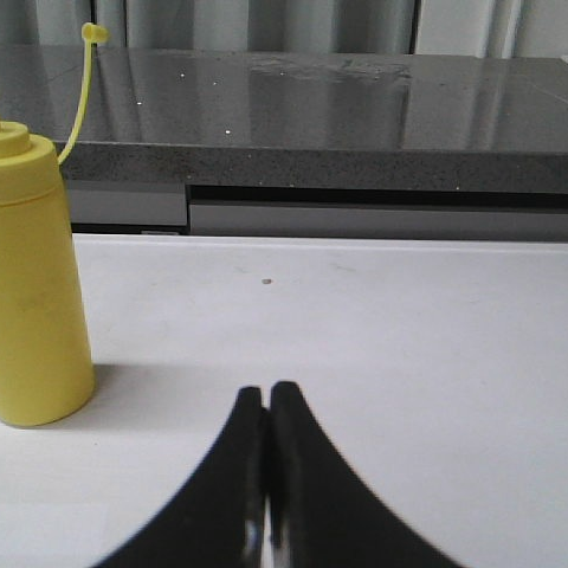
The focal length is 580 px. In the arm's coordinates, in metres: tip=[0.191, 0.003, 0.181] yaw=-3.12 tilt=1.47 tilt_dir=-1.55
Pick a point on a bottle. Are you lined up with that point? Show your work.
Bottle: at (14, 273)
Spot straight below the gripper: below the image
Gap right in the image ≈ -0.136 m
Gap up in the image ≈ 0.179 m
Image right, in the arm's axes = (cos(yaw), sin(yaw)) = (cos(-3.12), sin(-3.12)) = (-1.000, -0.022)
Image up, in the arm's axes = (-sin(yaw), cos(yaw)) = (0.022, -1.000)
Move = gap right × image right + gap up × image up = -0.136 × (-1.000, -0.022) + 0.179 × (0.022, -1.000) = (0.140, -0.176) m
New position = tip + move = (0.191, 0.003) + (0.140, -0.176) = (0.331, -0.173) m
Length of the move = √(0.140² + (-0.176)²) = 0.225 m
Lined up (within 0.02 m)? 0.225 ≥ 0.02, so no
